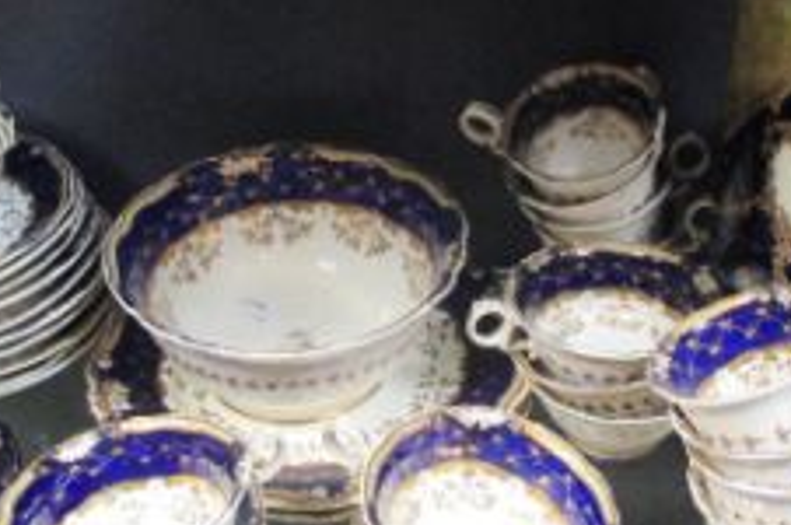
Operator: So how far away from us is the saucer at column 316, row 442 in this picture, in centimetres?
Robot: 99.8
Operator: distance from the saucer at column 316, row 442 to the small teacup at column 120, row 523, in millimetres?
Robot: 103
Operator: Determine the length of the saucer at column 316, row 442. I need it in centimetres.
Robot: 19.0
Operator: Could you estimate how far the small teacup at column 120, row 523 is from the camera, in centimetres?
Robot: 93.4
